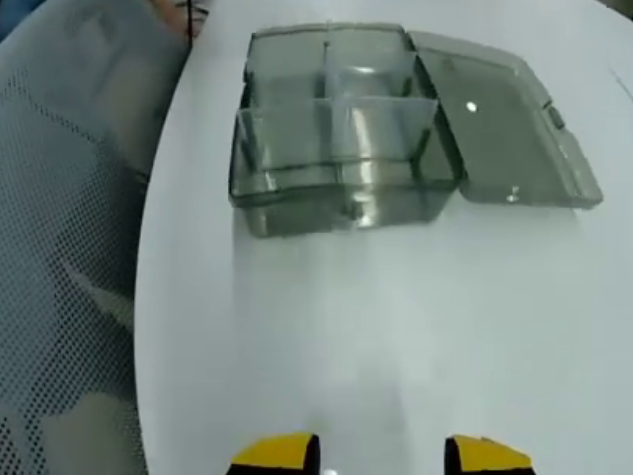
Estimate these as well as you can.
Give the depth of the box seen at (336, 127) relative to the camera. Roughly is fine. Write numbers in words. twenty-three centimetres
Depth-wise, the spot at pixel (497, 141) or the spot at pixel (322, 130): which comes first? the spot at pixel (497, 141)
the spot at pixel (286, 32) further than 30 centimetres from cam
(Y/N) N
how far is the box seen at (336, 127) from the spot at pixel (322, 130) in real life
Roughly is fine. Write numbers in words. one centimetre
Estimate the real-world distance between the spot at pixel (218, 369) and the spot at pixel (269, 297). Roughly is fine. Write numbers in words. five centimetres
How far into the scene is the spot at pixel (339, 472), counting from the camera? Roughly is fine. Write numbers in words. thirteen centimetres
